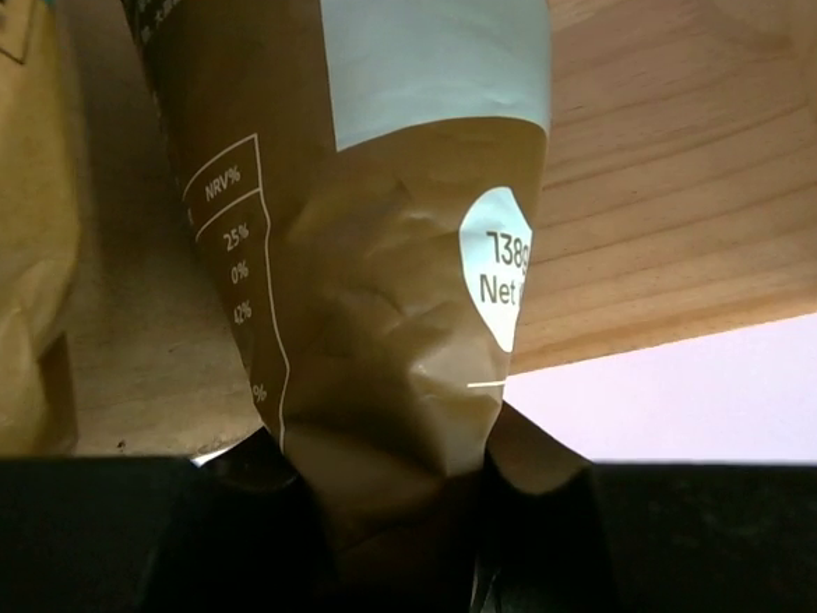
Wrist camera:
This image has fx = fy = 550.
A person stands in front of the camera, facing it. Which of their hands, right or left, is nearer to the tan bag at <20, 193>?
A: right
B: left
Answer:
A
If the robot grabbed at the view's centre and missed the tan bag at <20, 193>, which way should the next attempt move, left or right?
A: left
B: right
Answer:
A
